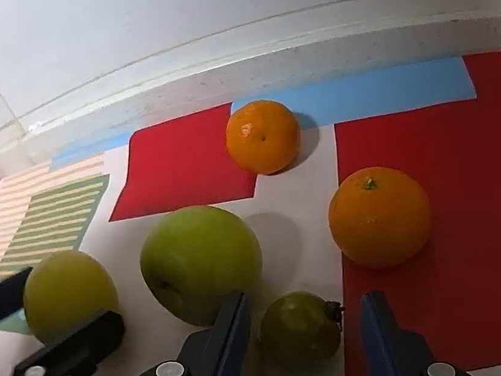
spatial distance the small orange at (381,208) to the green apple at (202,254)	6.7 cm
estimated width of the small orange at (381,208)	4.0 cm
the small orange at (381,208) distance from lens	13.6 cm
